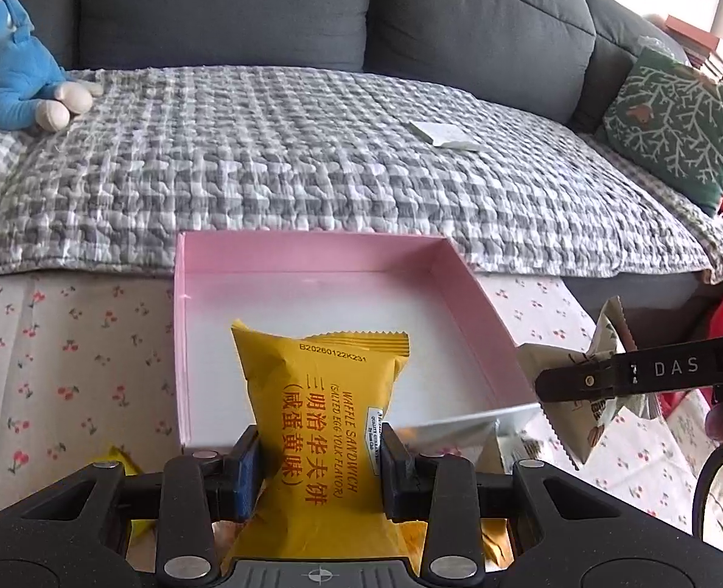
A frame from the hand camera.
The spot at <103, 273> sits 363 mm from the camera.
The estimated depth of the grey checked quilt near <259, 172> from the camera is 431 mm.
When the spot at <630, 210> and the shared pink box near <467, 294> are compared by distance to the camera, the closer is the shared pink box near <467, 294>.
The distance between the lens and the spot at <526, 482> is 85 mm.
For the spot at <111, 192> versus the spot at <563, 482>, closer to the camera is the spot at <563, 482>.
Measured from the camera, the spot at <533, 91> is 938 mm away.
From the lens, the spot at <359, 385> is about 139 mm away.
